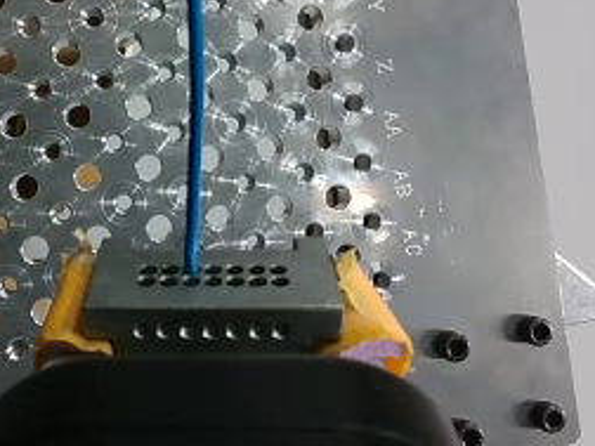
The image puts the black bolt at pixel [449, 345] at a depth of 24 cm.
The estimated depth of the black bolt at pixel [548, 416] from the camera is 24 cm.
